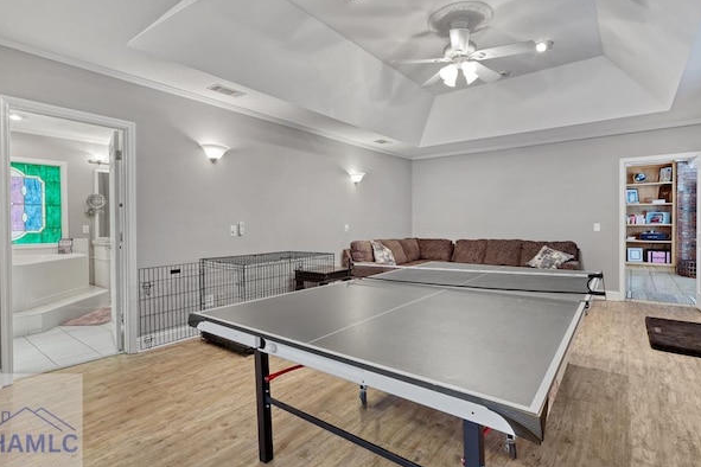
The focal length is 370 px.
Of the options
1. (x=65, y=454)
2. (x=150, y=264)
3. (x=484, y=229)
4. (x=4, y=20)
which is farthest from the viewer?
(x=484, y=229)

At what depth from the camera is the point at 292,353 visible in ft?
4.49

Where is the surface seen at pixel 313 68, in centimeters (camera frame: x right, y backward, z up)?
(-38, -375, 171)

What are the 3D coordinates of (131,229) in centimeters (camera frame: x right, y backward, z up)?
(-199, -335, 4)

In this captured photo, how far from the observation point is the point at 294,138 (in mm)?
4912

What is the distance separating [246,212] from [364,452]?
305 centimetres

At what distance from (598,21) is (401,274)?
3037 millimetres

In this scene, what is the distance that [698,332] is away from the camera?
148 inches

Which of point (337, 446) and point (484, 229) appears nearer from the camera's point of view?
point (337, 446)

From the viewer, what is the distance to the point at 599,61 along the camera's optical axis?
423cm

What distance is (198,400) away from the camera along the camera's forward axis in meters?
2.57

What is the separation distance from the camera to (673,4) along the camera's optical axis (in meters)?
2.36

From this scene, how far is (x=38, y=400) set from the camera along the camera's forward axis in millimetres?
2565

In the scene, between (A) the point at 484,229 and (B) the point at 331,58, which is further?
(A) the point at 484,229

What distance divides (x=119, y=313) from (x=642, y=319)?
575 centimetres

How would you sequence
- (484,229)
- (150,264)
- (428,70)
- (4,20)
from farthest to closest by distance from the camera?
(484,229) > (428,70) > (150,264) > (4,20)

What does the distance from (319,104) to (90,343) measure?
11.3 ft

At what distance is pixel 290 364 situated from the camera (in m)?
3.27

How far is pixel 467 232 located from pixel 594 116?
2.78 metres

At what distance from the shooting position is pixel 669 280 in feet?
23.2

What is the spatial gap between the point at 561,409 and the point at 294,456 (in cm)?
172

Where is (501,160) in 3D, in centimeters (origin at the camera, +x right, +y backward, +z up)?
(267, -642, 129)

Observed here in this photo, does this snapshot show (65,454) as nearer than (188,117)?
Yes
